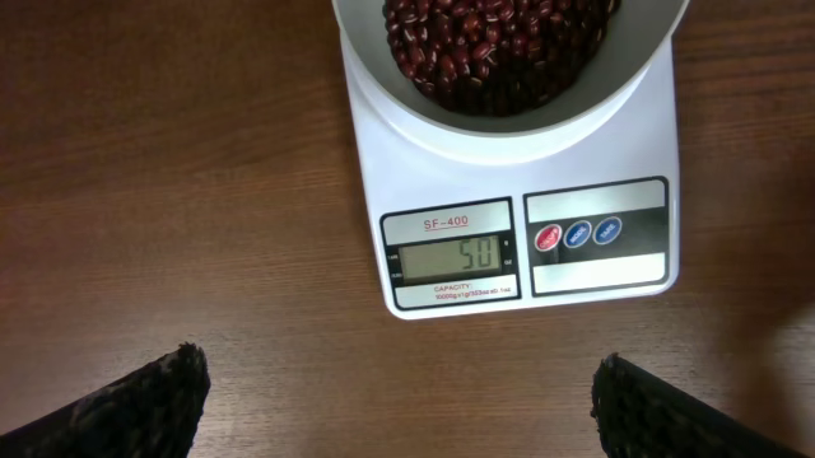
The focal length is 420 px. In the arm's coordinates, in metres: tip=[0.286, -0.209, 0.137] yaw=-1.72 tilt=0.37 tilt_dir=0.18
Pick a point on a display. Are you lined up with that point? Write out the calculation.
Display: pixel (462, 258)
Going straight down, the gripper lands at: (435, 267)
Gap right in the picture ≈ 0.014 m
Gap up in the picture ≈ 0.005 m
Picture right, in the arm's axes = (cos(yaw), sin(yaw)) = (cos(-1.72), sin(-1.72)) = (-0.149, -0.989)
Picture up, in the arm's axes = (-sin(yaw), cos(yaw)) = (0.989, -0.149)
Move = gap right × picture right + gap up × picture up = 0.014 × (-0.149, -0.989) + 0.005 × (0.989, -0.149) = (0.003, -0.015) m
Goal = tip + move = (0.286, -0.209) + (0.003, -0.015) = (0.289, -0.224) m
Length of the move = √(0.003² + (-0.015)²) = 0.015 m
Lined up (within 0.02 m)? 0.015 < 0.02, so yes
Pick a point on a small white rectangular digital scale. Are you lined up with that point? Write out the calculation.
Small white rectangular digital scale: pixel (544, 233)
Going straight down, the gripper lands at: (435, 267)
Gap right in the picture ≈ 0.056 m
Gap up in the picture ≈ 0.019 m
Picture right, in the arm's axes = (cos(yaw), sin(yaw)) = (cos(-1.72), sin(-1.72)) = (-0.149, -0.989)
Picture up, in the arm's axes = (-sin(yaw), cos(yaw)) = (0.989, -0.149)
Move = gap right × picture right + gap up × picture up = 0.056 × (-0.149, -0.989) + 0.019 × (0.989, -0.149) = (0.010, -0.058) m
Goal = tip + move = (0.286, -0.209) + (0.010, -0.058) = (0.296, -0.267) m
Length of the move = √(0.010² + (-0.058)²) = 0.059 m
Lined up (within 0.02 m)? 0.059 ≥ 0.02, so no
